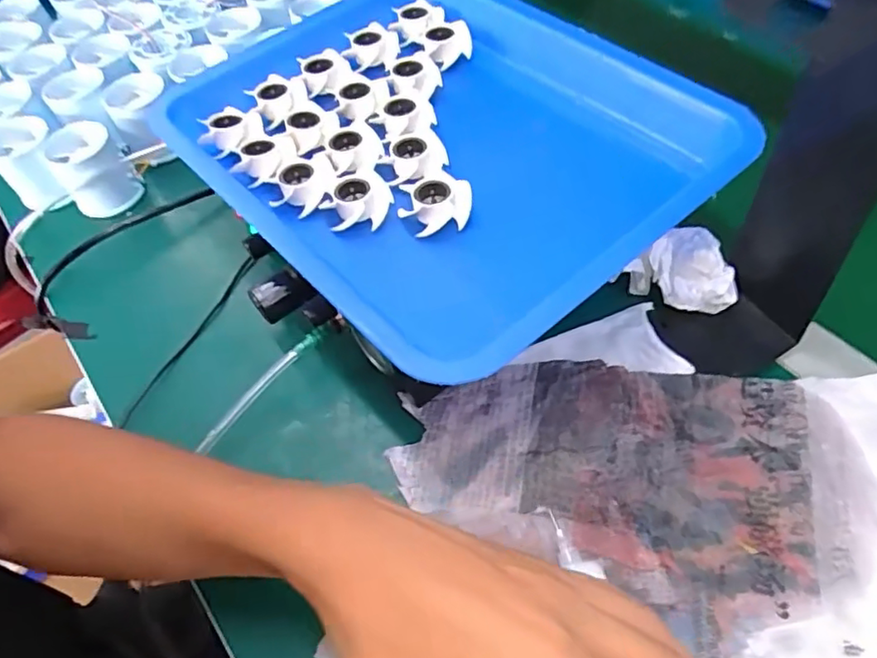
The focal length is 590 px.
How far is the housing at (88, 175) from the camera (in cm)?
48.8
